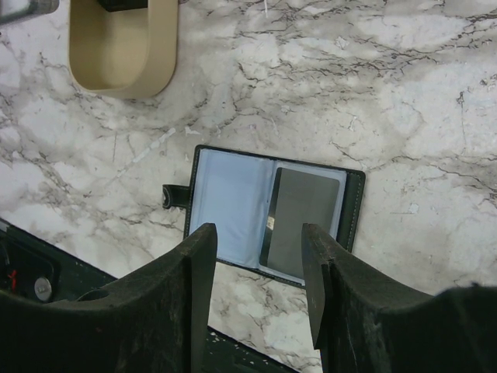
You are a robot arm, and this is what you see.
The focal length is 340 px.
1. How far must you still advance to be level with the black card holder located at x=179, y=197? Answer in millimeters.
~115 mm
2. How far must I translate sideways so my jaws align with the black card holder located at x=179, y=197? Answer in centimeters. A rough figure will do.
8 cm left
